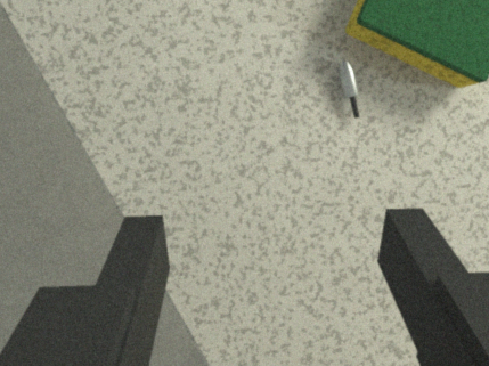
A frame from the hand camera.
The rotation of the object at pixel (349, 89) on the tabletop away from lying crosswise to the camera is 76 degrees.
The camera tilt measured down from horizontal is 83 degrees.
